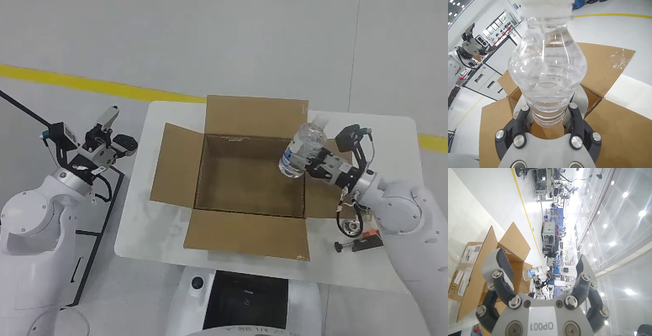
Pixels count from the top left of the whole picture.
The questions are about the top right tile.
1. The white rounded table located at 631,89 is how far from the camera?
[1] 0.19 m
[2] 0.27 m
[2]
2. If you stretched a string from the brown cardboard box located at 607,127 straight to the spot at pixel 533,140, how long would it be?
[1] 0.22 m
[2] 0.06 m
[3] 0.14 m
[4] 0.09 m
[3]
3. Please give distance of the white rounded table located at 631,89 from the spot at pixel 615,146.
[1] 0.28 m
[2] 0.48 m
[1]
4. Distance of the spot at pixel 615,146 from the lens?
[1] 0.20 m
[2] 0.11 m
[2]
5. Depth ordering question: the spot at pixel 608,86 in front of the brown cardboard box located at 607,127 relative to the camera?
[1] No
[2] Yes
[1]
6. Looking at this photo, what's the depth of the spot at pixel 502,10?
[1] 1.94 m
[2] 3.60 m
[2]
